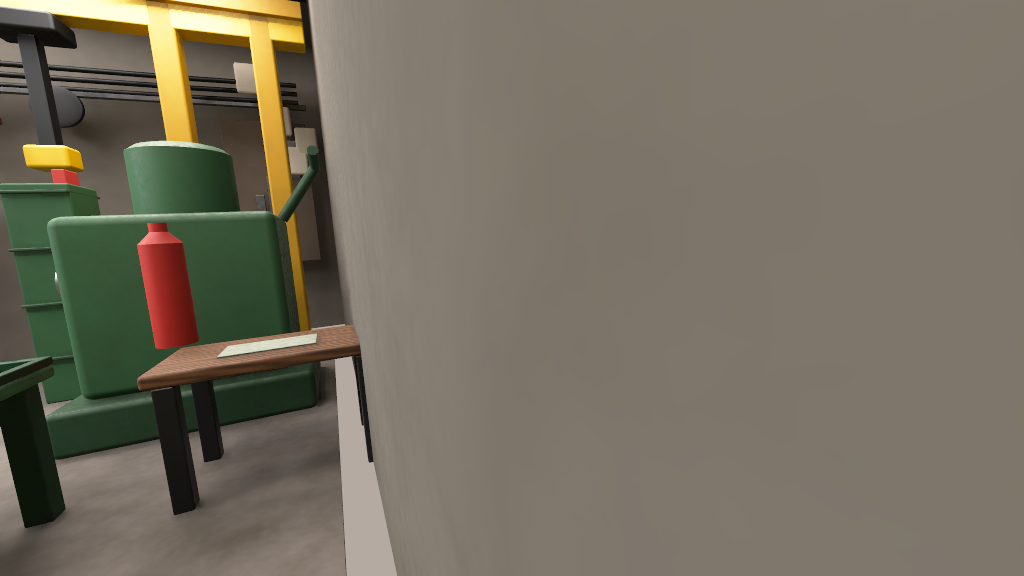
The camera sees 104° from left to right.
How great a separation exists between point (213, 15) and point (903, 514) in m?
6.91

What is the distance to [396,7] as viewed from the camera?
1.692 ft

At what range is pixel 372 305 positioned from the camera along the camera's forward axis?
1.36 m

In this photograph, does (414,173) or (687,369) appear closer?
(687,369)

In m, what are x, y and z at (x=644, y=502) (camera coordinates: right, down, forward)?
(0.057, 0.093, 0.175)

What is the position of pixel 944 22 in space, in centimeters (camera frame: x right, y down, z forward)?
(8.3, -5.1, 7.8)

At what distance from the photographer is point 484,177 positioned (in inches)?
11.96

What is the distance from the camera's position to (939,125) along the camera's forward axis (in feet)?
0.26

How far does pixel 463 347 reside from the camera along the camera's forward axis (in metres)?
0.41

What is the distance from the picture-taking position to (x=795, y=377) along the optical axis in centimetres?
11.1

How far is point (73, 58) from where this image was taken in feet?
18.37

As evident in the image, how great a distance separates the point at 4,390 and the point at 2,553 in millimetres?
842

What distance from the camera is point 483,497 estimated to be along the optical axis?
0.40 m

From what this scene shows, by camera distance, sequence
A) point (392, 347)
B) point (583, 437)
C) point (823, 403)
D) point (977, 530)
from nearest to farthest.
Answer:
point (977, 530) < point (823, 403) < point (583, 437) < point (392, 347)

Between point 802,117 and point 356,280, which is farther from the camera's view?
point 356,280

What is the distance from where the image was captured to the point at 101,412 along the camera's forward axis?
2.98 m

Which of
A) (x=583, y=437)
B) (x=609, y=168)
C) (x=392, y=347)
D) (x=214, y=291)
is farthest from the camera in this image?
(x=214, y=291)

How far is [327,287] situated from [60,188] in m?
3.53

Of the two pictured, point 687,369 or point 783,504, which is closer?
point 783,504

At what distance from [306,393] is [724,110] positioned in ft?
13.16

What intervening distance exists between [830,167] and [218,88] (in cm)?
791.8

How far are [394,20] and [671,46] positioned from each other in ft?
1.73

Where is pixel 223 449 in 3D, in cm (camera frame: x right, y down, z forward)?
(-205.0, 114.8, 287.8)
